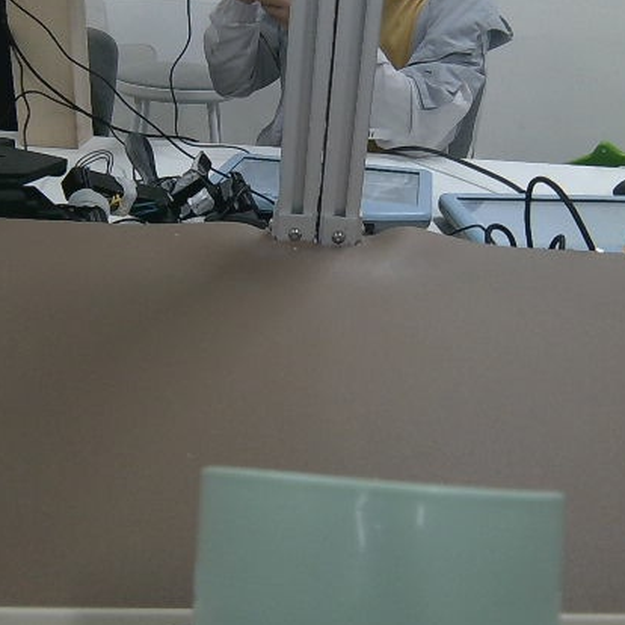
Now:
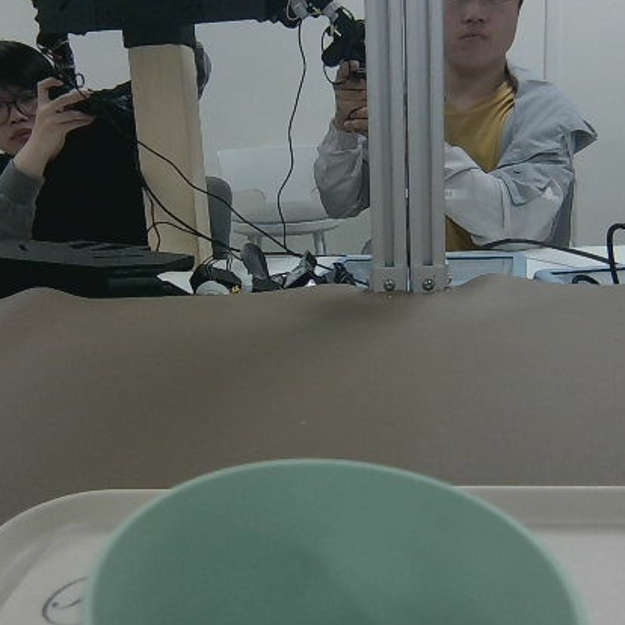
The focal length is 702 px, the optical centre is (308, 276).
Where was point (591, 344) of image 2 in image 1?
[511, 342]
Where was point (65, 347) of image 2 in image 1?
out of view
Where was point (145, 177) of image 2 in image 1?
[14, 34]
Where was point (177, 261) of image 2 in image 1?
[46, 168]
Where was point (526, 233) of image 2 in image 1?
[431, 140]
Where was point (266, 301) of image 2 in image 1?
[151, 240]
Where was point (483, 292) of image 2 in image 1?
[397, 249]
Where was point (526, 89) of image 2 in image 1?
out of view
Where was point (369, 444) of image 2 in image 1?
hidden
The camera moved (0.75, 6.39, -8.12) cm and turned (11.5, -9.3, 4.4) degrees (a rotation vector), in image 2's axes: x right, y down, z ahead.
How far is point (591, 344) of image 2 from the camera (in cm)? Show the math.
In image 1: (511, 342)
Lens distortion: small
Corrected for the turn = (511, 342) rotated by (-11.5, 9.3, -4.4) degrees = (664, 476)
Disparity in y = 476 − 344 = 132 px
Pixels from centre = 476 − 276 = 200 px
Depth = (focal length × move down − pixels from centre × move ahead) ÷ disparity = (702 × 6.39 − 200 × (-8.12)) ÷ 132 = (4485.78 − (-1624)) ÷ 132 = 6109.78 ÷ 132 = 46.3 cm
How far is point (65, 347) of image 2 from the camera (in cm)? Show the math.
In image 1: out of view, so can't triangulate
Depth ≈ 52.1 cm
